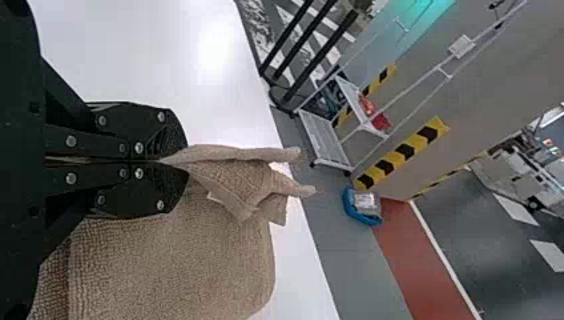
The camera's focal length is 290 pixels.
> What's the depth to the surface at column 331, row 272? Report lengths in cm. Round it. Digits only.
158
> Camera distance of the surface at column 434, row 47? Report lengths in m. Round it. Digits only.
2.02
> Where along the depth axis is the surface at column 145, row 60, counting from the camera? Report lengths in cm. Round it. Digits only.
45
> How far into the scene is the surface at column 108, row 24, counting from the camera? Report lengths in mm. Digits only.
454
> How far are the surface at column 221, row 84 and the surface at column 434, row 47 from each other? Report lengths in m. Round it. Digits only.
1.99
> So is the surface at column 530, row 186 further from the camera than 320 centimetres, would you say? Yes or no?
Yes.
